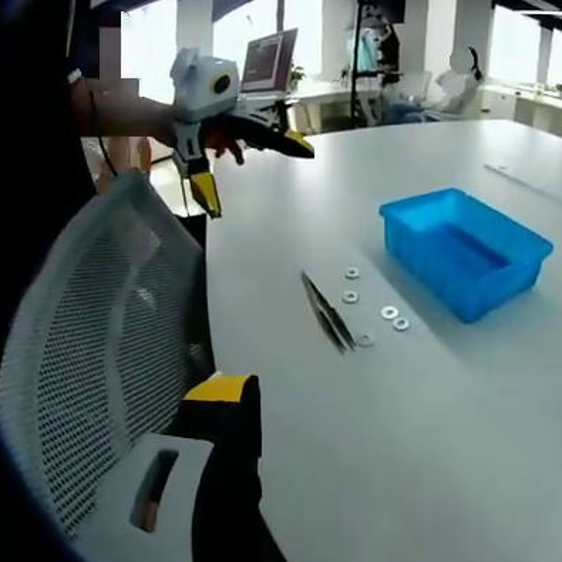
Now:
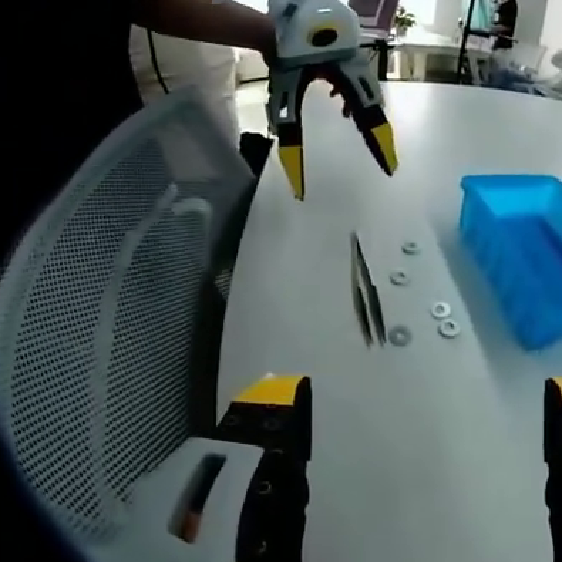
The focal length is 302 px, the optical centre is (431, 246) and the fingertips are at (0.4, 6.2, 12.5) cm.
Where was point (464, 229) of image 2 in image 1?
[391, 248]
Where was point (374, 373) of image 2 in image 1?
[350, 373]
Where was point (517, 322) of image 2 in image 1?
[452, 305]
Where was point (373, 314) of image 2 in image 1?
[339, 328]
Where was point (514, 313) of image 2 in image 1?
[448, 299]
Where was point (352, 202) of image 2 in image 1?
[295, 250]
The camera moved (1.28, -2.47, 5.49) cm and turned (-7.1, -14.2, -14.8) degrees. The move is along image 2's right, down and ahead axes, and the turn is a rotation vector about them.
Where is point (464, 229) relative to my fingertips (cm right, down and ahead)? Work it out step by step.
In image 1: (391, 248)
Lens distortion: small
Without the rotation = (391, 248) rotated by (7.1, 14.2, 14.8) degrees = (471, 210)
Disparity in y = 210 - 229 = -19 px
Pixels from centre = 210 - 246 = -36 px
Depth = (focal length * move down - pixels from centre * move ahead) / disparity = (302 * (-2.47) - (-36) * 5.49) / (-19) = (-745.94 - (-197.64)) / (-19) = -548.3 / (-19) = 28.9 cm
Right of the camera = (x - centre x) * depth / focal length = (464 - 431) * 28.9 / 302 = 3.2 cm
Down from the camera = (y - centre y) * depth / focal length = (229 - 246) * 28.9 / 302 = -1.6 cm
From the fingertips = (right, down, depth) - fingertips = (3.2, -1.6, 28.9) - (0.4, 6.2, 12.5) = (2.8, -7.8, 16.4) cm
If I closed now, would that point be between the fingertips? no
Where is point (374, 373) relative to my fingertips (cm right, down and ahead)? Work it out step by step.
In image 1: (350, 373)
Lens distortion: noticeable, but triangulation still works here
Without the rotation = (350, 373) rotated by (7.1, 14.2, 14.8) degrees = (405, 313)
Disparity in y = 313 - 373 = -60 px
Pixels from centre = 313 - 246 = 67 px
Depth = (focal length * move down - pixels from centre * move ahead) / disparity = (302 * (-2.47) - 67 * 5.49) / (-60) = (-745.94 - 367.83) / (-60) = -1113.77 / (-60) = 18.6 cm
Right of the camera ~ -3.7 cm
Down from the camera ~ 8.5 cm
From the fingertips = (right, down, depth) - fingertips = (-3.7, 8.5, 18.6) - (0.4, 6.2, 12.5) = (-4.1, 2.3, 6.1) cm
If I closed now, would that point be between the fingertips? no
